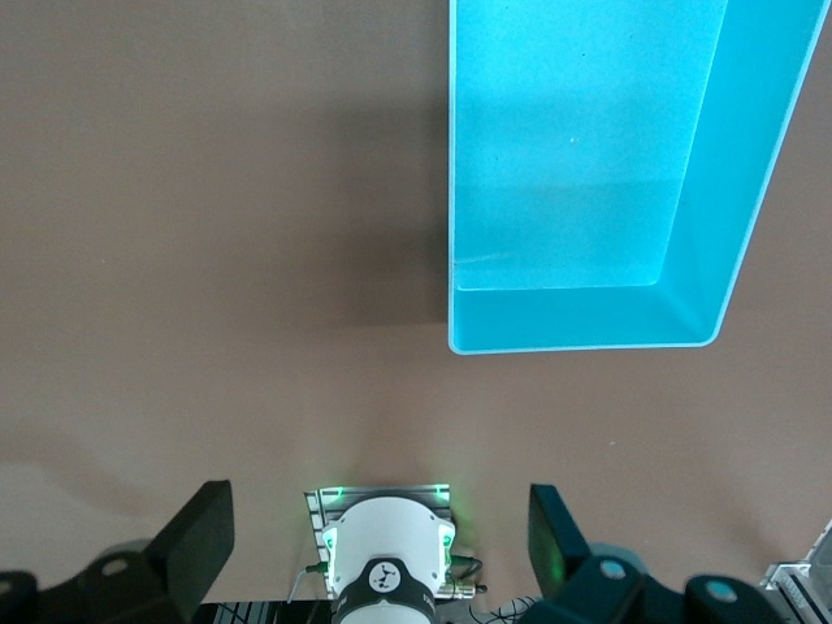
Prompt: Would you say the box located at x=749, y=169 is left or right of the gripper?
(A) right
(B) left
Response: A

Prompt: Question for the scene: gripper goes 50 cm ahead in its facing direction — is the box still beyond it?
(A) No
(B) Yes
Response: A

